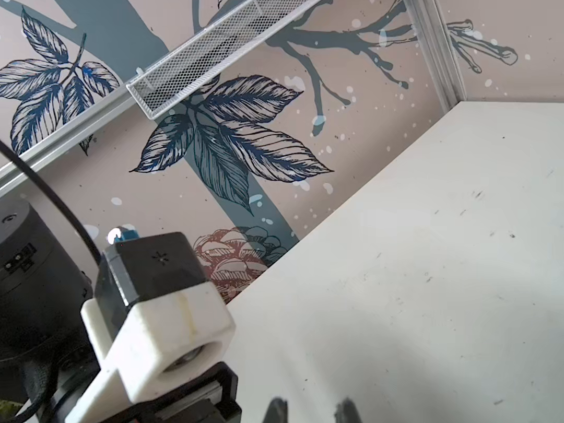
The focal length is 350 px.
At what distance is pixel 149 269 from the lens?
128mm

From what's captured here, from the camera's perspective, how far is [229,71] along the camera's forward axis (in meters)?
0.633

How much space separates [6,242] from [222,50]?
0.471 metres

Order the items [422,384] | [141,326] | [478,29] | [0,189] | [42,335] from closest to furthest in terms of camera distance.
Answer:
1. [141,326]
2. [42,335]
3. [422,384]
4. [0,189]
5. [478,29]

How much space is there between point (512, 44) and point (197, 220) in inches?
25.24

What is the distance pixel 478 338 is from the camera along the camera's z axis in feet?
1.110

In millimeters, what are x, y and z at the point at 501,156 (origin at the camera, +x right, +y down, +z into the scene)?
(340, -79, 517)

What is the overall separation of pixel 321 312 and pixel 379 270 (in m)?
0.101

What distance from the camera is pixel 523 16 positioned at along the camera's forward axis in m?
0.546

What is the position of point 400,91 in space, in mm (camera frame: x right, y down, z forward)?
(257, -242, 741)

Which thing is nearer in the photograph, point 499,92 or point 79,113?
point 79,113

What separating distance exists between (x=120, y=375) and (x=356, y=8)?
71.7 centimetres

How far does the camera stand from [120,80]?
591 millimetres

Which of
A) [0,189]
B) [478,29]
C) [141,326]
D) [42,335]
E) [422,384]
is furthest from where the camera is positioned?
[478,29]

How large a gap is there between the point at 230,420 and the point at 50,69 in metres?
0.573

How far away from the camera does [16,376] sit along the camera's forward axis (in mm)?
219

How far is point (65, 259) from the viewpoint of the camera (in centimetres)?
20.3

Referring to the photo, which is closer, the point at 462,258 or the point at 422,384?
the point at 422,384

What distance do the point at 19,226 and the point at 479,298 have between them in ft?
1.311

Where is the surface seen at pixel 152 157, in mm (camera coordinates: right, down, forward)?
(-220, -87, 631)

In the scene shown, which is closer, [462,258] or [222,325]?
[222,325]

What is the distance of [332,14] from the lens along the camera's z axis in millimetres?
661

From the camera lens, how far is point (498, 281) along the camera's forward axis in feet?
1.212
